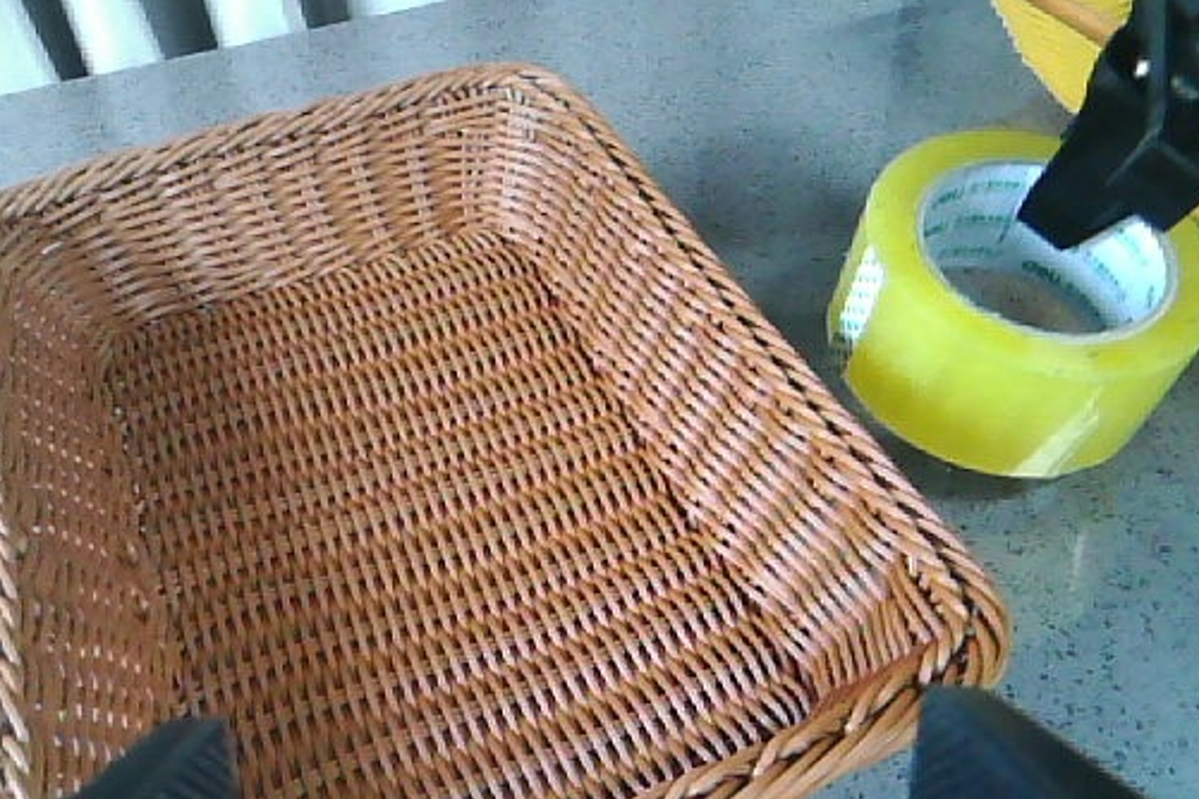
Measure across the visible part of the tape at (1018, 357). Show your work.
True size ~ 10.8 cm
Edge pixels: (862, 219), (1159, 398)
Size in the image = sqrt((1159 - 862)**2 + (398 - 219)**2) = 347 px
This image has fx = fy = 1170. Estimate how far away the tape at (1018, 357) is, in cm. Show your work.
Distance from the camera = focal length * true size / size in the image = 1170 * 10.8 / 347 = 36.4 cm
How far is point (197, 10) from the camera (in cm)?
65.0
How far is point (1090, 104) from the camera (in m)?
0.347
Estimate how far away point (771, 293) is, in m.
0.483
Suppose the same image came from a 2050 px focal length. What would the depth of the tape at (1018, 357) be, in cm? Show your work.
Distance from the camera = focal length * true size / size in the image = 2050 * 10.8 / 347 = 63.8 cm
